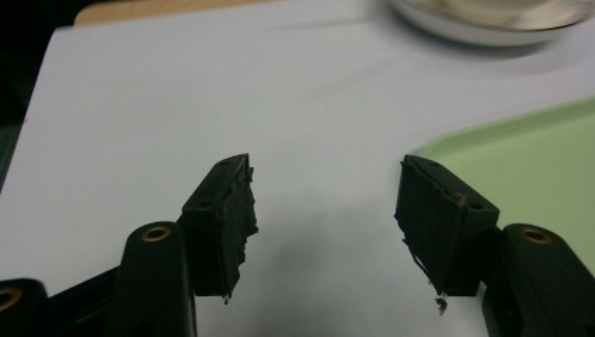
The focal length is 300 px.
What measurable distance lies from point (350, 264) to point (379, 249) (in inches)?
0.69

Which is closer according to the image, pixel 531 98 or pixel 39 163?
pixel 39 163

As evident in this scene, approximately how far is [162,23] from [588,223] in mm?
353

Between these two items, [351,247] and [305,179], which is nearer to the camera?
[351,247]

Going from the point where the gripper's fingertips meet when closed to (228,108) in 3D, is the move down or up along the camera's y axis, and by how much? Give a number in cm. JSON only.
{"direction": "up", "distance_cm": 4.9}

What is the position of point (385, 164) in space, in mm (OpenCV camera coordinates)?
(54, -2, 184)

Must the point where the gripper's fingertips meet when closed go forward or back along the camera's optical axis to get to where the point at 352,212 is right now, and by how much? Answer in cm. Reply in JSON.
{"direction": "forward", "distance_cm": 5.1}

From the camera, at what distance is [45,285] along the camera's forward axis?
0.139 m

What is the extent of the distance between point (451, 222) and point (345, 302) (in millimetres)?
78

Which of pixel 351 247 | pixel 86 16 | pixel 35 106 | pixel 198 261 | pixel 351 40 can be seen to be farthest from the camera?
pixel 86 16

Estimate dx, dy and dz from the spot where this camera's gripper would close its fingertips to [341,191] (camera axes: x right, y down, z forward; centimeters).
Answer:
(1.5, 0.7, 6.0)

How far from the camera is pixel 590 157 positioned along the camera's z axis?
18.3 centimetres

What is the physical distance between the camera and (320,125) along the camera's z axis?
0.671 feet

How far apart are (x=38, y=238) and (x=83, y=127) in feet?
0.267

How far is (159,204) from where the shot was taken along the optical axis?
0.548ft

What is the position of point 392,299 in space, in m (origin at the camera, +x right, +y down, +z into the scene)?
(0.043, 0.059, 0.136)

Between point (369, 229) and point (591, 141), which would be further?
point (591, 141)

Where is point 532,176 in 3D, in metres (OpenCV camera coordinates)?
(0.137, 0.005, 0.175)

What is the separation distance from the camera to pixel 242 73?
0.241 meters

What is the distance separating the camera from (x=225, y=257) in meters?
0.075

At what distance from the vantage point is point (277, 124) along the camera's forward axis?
0.205 metres

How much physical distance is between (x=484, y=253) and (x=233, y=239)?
0.064 m

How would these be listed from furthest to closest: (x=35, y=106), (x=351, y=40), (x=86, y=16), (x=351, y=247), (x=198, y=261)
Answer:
1. (x=86, y=16)
2. (x=351, y=40)
3. (x=35, y=106)
4. (x=351, y=247)
5. (x=198, y=261)

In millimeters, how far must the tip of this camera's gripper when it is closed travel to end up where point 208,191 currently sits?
47

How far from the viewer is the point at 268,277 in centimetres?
14.2

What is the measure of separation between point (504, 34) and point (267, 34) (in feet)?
0.631

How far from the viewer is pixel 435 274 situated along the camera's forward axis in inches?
3.25
